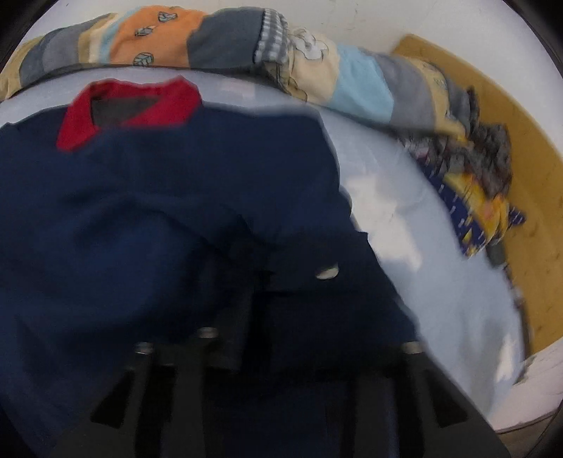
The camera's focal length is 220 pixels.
In the real scene, point 312,186 and point 452,305 are separated by 240 millimeters, point to point.
In the real scene, point 465,248 and point 398,189 are separated by 200 millimeters, point to point.
In the real scene, point 416,166 and point 222,109 are separated by 419 millimeters, point to point.
Looking through the camera, point 222,109 is about 219 millimeters away.
Point 416,166 is at a depth of 403 millimeters.
Weighing point 452,305 against point 465,248 for camera distance, the nearer is point 452,305.
From the lens, point 216,116 is about 206 millimeters away.
Of point 398,189 and point 312,186, the camera is closer to point 312,186.
